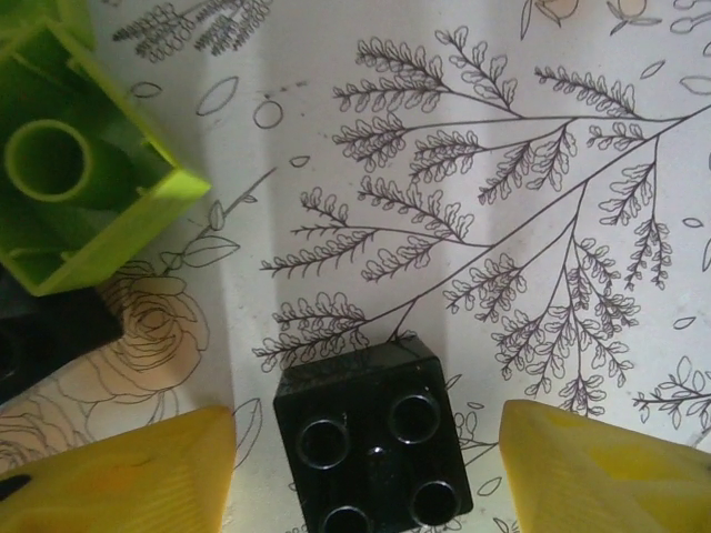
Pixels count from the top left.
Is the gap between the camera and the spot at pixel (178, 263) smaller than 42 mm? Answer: no
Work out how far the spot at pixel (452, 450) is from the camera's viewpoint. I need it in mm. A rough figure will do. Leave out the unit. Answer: 82
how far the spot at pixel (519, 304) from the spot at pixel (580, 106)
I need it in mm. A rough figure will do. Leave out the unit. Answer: 47
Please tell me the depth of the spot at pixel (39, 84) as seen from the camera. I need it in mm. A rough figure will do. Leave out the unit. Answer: 74
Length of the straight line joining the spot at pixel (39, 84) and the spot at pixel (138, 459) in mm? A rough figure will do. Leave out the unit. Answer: 66
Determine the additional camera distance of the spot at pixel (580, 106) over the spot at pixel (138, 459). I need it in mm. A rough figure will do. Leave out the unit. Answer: 26
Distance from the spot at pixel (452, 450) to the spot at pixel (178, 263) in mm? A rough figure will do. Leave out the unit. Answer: 68
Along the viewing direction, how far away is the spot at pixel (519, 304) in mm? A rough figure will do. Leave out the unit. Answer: 99
